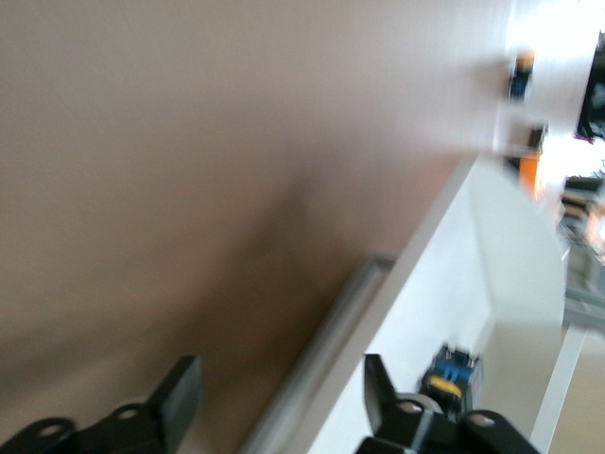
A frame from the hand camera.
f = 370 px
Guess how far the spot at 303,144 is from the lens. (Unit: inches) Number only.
12.7
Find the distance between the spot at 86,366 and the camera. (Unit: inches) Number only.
9.0
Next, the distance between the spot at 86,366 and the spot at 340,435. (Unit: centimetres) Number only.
17.4
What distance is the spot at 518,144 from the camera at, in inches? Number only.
31.5
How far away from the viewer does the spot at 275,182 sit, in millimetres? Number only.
309
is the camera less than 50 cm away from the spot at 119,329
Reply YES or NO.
YES
